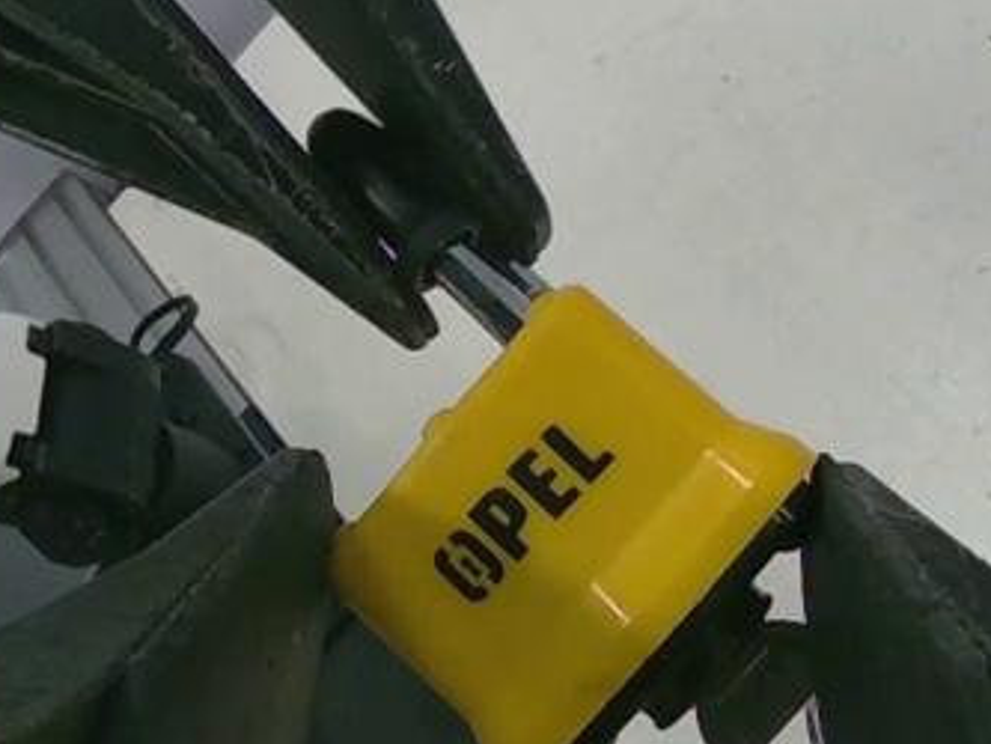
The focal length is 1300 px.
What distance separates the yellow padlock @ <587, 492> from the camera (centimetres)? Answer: Roughly 13.6 cm from the viewpoint.
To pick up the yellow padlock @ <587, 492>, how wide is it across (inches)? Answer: Around 1.7 in, I'd say.
